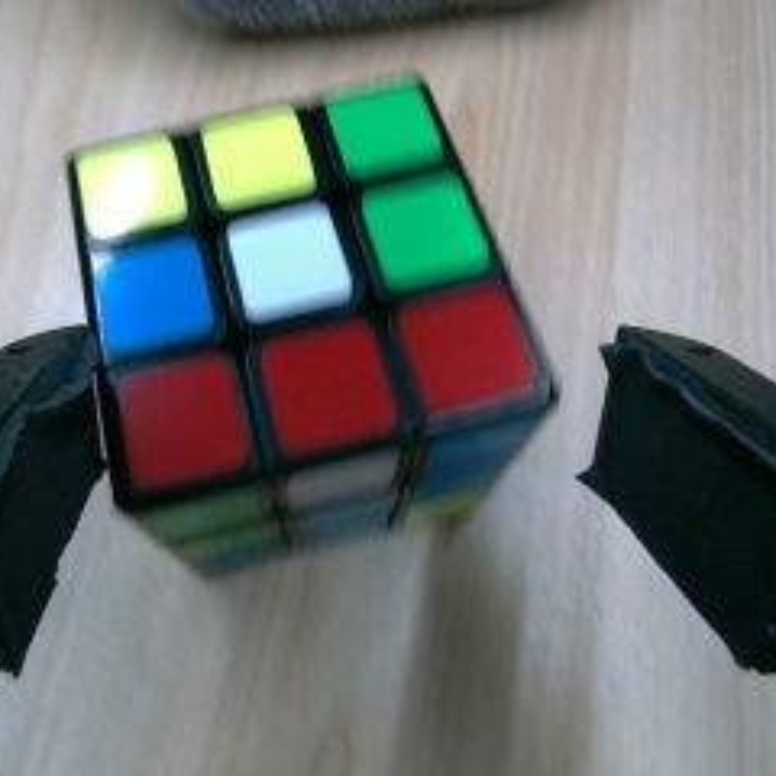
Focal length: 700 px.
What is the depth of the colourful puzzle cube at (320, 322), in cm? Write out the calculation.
Real span: about 4.9 cm
Edge pixels: (101, 371), (505, 281)
Span in pixels = sqrt((505 - 101)^2 + (371 - 281)^2) = 414 px
Distance from the camera = focal length * real span / span in pixels = 700 * 4.9 / 414 = 8.3 cm
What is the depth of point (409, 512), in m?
0.12
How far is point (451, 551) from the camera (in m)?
0.13
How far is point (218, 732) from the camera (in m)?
0.12
